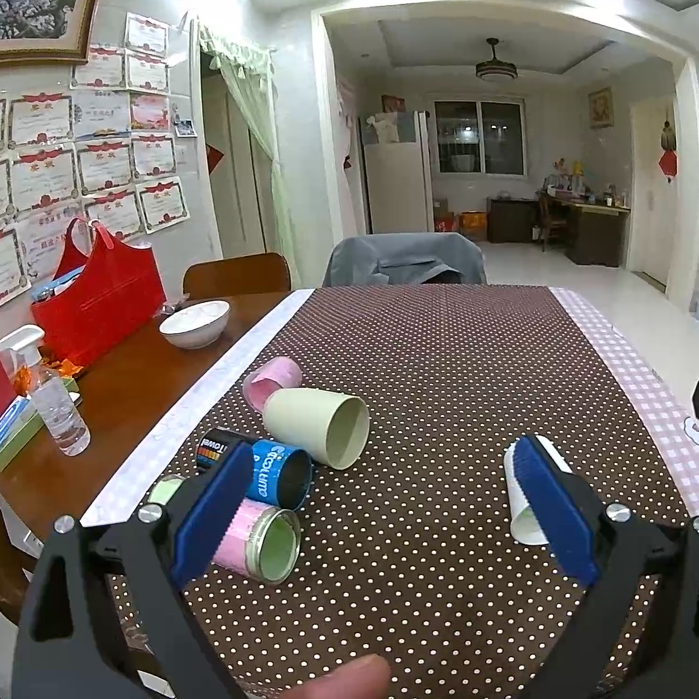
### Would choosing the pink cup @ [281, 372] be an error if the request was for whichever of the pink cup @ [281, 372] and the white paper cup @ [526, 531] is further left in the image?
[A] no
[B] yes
[A] no

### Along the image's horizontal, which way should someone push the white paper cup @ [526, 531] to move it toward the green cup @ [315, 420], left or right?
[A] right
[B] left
[B] left

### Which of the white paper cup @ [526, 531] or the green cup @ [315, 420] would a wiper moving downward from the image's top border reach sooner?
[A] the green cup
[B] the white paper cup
[A] the green cup

